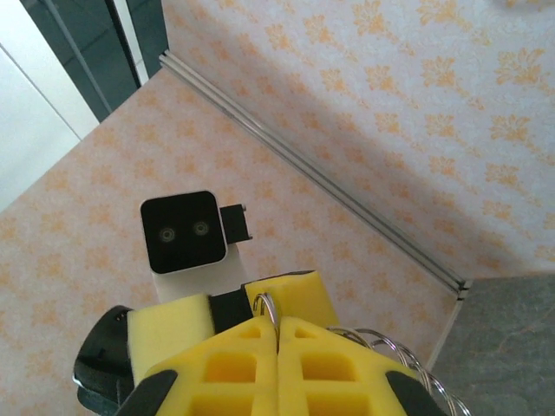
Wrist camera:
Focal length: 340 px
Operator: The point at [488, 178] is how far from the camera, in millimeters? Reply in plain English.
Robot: The camera is separated from the point at [488, 178] by 549 mm.
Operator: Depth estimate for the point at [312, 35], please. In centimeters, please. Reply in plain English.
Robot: The depth of the point at [312, 35] is 53.9 cm.
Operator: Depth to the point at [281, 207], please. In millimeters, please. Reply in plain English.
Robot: Measured from the camera, the point at [281, 207] is 832 mm away.
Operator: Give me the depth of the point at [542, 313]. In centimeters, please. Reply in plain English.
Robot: In camera coordinates, the point at [542, 313] has a depth of 57.2 cm.
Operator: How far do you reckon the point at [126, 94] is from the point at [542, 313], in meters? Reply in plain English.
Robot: From the point at [126, 94] to the point at [542, 313] it is 3.227 m.
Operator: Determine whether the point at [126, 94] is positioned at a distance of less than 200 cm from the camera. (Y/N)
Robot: N
